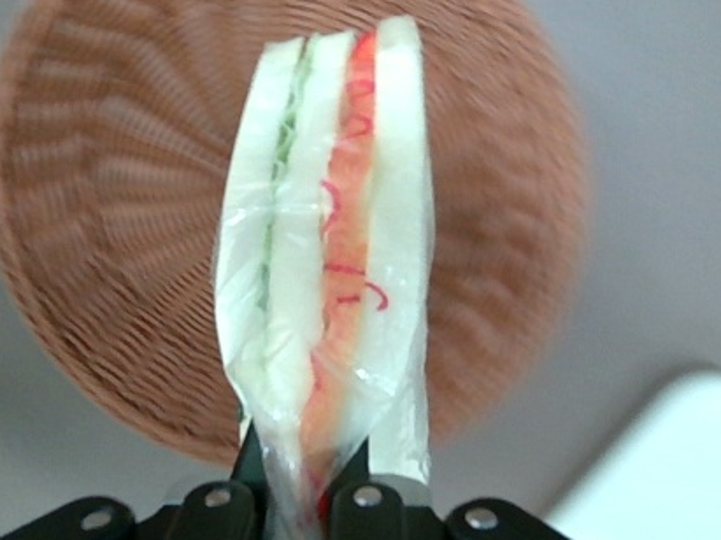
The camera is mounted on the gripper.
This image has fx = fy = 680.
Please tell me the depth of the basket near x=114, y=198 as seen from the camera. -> About 14.7 in.
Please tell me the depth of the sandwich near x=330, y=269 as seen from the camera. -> About 5.7 in.
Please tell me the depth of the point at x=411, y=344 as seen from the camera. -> About 5.6 in.
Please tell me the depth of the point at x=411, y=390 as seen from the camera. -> About 5.8 in.
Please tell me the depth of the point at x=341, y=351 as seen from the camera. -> About 5.5 in.
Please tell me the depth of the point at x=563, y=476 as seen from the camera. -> About 16.5 in.
